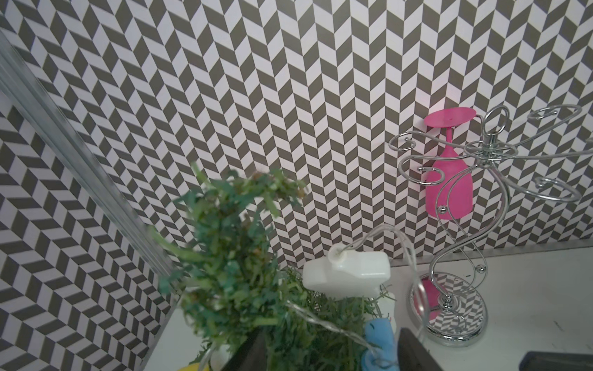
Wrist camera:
Question: Along the viewing direction, how far away is the spot at 534,78? Round it. Reply in plain English.
Answer: Somewhere near 14 inches.

Question: Range to the spot at 272,12? Round it. Reply in plain English.
Answer: Estimated at 13 inches.

Question: Estimate how far from the lens the spot at 169,184 is. Round it. Reply in plain English.
Answer: The depth is 19 inches.

Question: What's the camera depth reading for the spot at 57,259? Round it. Reply in plain English.
Answer: 17 inches or so.

Question: What distance is the spot at 564,128 from the camera at? Round it. Reply in plain English.
Answer: About 15 inches.

Question: Depth estimate for the spot at 112,74, please. Round it. Reply in plain English.
Answer: Maybe 15 inches.

Question: depth from camera for the spot at 289,58
Round it. Reply in plain English.
Answer: About 14 inches.

Question: Distance, the spot at 564,128 to the spot at 289,58? Round it. Reply in plain English.
Answer: Around 18 inches, point to point.

